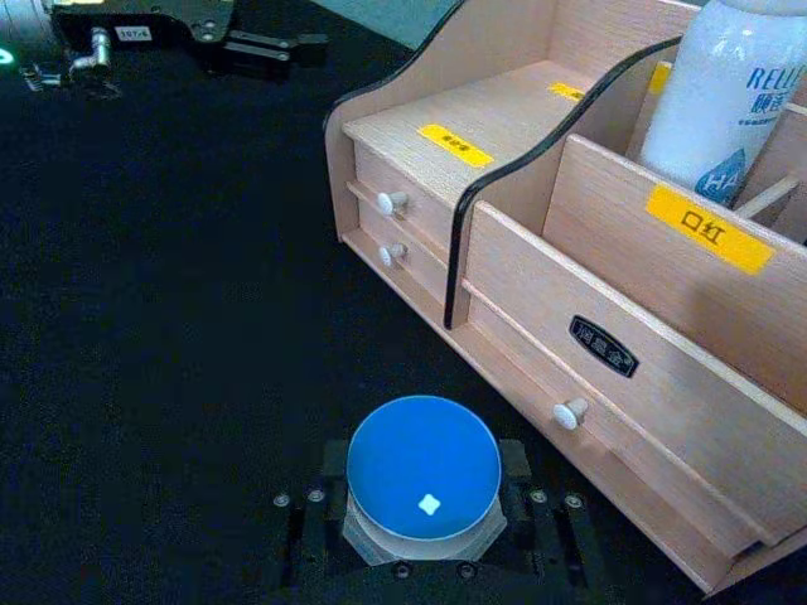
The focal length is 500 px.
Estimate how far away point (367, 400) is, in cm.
25.5
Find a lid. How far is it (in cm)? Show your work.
Location: (424, 466)
Edge pixels: (347, 468), (499, 468)
Size in pixels = 499 - 347 = 152 px
Physical size ≈ 4.7 cm
Depth = focal length * physical size / size in pixels = 500 * 4.7 / 152 = 15.5 cm
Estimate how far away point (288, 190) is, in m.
0.384
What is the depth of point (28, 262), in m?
0.326
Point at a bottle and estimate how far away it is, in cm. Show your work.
Location: (740, 66)
Edge pixels: (677, 59), (781, 111)
Size in pixels = sqrt((781 - 677)^2 + (111 - 59)^2) = 116 px
Physical size ≈ 4.2 cm
Depth = focal length * physical size / size in pixels = 500 * 4.2 / 116 = 18.1 cm
